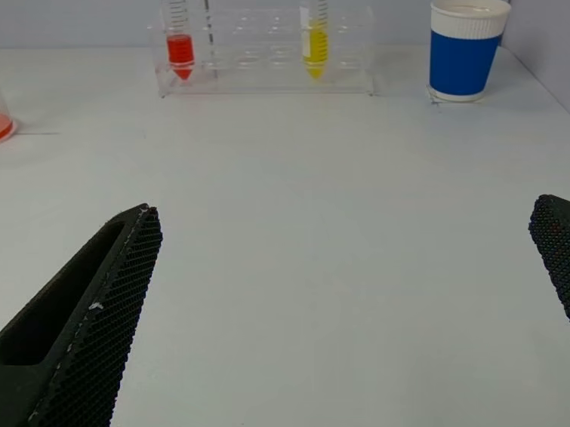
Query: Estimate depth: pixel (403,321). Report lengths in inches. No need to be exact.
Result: roughly 11 inches
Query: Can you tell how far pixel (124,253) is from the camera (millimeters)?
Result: roughly 105 millimeters
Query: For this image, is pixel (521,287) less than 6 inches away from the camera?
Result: nope
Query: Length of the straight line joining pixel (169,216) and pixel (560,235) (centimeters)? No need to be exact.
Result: roughly 30 centimeters
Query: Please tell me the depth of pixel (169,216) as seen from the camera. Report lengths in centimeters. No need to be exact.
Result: roughly 37 centimeters
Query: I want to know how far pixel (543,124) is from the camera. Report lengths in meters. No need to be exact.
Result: roughly 0.48 meters
